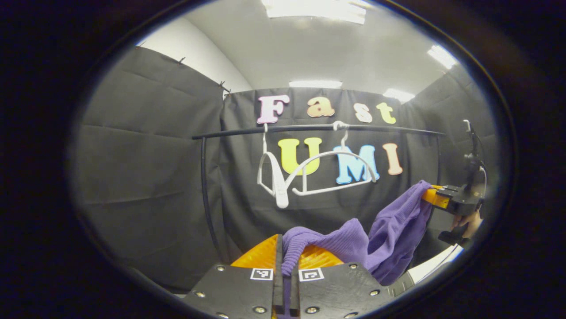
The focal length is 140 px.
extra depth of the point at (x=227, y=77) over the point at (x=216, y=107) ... 0.477 m
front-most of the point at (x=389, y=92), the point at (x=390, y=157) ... the point at (x=390, y=157)
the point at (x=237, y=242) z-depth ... 0.919 m
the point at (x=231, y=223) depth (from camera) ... 0.950 m
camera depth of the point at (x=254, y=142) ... 1.049 m
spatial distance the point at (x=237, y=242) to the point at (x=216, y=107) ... 1.324 m
